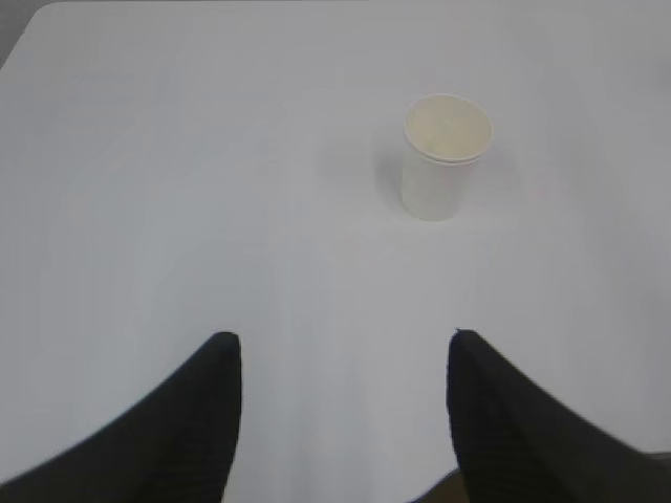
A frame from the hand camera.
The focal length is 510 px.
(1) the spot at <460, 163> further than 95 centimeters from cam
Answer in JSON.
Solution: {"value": false}
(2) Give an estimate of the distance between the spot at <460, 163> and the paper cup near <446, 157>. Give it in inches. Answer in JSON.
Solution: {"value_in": 0.5}
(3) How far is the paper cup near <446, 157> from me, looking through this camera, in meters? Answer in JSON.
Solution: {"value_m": 0.388}
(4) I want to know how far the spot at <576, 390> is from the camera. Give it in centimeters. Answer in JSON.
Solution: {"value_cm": 35.8}
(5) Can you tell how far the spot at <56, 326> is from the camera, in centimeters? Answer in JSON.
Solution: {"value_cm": 37.6}
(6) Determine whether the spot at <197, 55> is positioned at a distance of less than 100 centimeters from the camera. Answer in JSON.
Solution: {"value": true}
